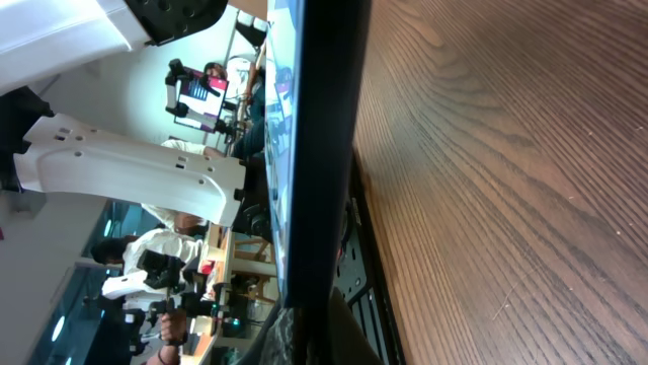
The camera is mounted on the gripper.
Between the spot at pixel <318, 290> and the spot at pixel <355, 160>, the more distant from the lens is the spot at pixel <355, 160>.
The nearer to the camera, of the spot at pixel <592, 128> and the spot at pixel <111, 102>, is the spot at pixel <592, 128>.
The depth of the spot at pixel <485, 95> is 300mm.
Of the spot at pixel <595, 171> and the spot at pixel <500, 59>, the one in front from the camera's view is the spot at pixel <595, 171>.
